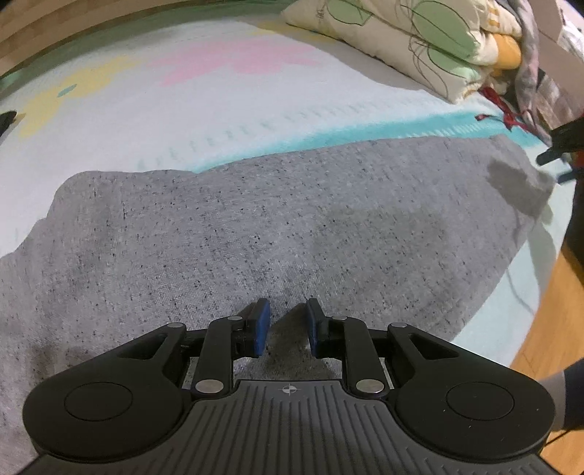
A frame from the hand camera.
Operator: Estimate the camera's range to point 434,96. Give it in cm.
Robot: Approx. 37.7 centimetres.
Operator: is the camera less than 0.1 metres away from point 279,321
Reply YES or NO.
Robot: NO.
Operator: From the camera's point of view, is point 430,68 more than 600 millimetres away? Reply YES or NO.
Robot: NO.
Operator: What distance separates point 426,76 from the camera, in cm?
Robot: Approx. 37.5 centimetres.
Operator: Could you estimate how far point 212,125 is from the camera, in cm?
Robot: Approx. 25.4 centimetres.
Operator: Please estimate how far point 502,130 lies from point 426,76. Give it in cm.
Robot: Approx. 18.5 centimetres.
